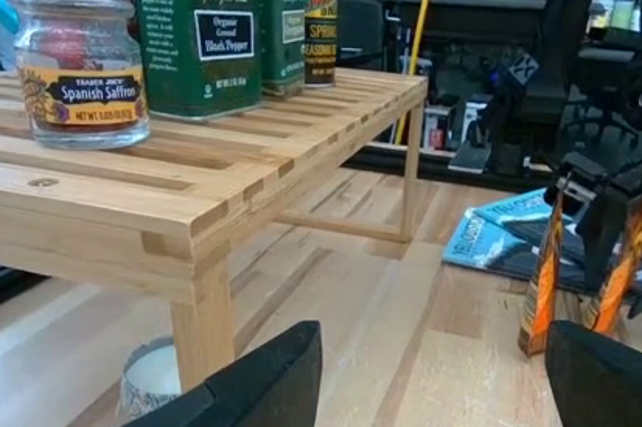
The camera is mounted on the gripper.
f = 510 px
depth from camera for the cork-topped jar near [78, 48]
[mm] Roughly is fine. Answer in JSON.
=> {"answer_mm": 174}
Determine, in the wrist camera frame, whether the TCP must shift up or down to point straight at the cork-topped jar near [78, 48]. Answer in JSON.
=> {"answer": "up"}
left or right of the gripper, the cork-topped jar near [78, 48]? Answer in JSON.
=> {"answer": "left"}
